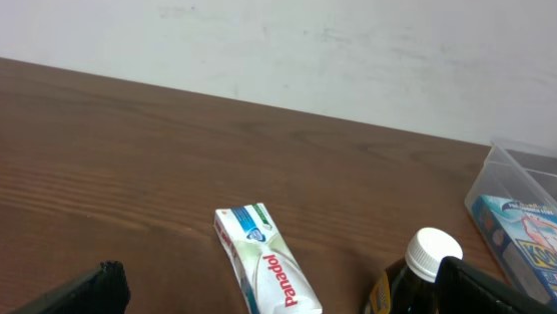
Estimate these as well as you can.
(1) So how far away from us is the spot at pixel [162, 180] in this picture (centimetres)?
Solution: That's 38.7 centimetres.
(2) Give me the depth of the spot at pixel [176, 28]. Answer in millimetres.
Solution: I'd say 552 millimetres.
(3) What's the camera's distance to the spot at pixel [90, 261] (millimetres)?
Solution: The depth is 276 millimetres.
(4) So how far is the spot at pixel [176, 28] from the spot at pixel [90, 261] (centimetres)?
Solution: Just about 41.3 centimetres.
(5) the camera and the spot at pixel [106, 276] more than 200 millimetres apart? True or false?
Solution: False
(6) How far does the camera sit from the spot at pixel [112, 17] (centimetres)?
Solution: The depth is 54.6 centimetres.
